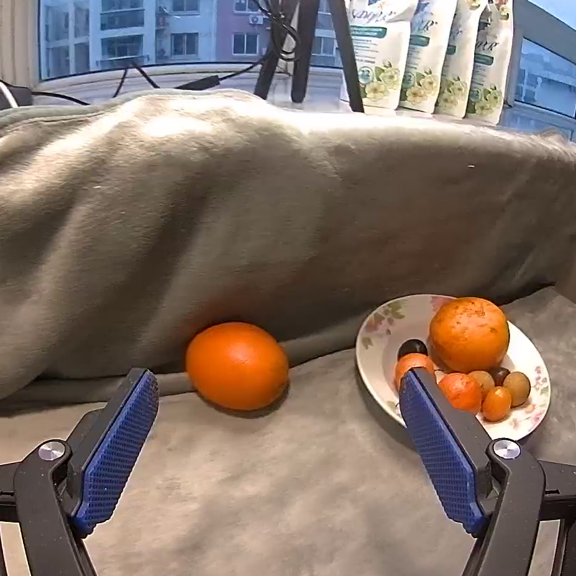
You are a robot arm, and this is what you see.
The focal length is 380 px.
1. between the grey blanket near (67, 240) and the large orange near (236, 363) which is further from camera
the large orange
